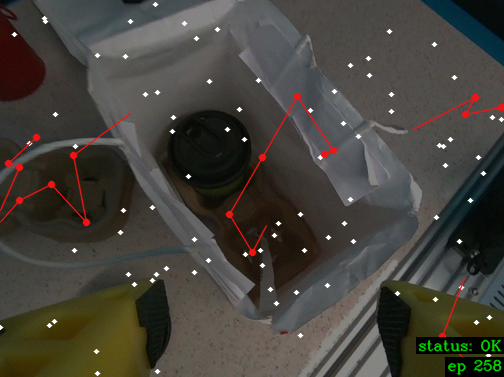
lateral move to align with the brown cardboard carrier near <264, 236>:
Left 0.008 meters.
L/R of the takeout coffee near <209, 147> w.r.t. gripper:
Left.
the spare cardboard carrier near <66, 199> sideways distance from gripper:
Left 0.244 meters.
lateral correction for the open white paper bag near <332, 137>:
Right.
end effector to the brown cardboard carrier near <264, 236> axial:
0.276 meters.
